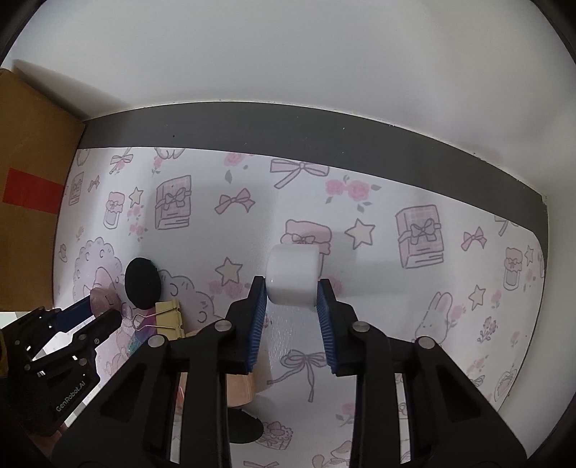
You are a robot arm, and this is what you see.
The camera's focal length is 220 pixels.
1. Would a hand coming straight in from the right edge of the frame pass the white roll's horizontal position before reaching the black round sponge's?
yes
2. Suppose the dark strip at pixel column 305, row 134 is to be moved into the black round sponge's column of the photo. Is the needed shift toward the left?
yes
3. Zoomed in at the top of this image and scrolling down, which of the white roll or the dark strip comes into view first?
the dark strip
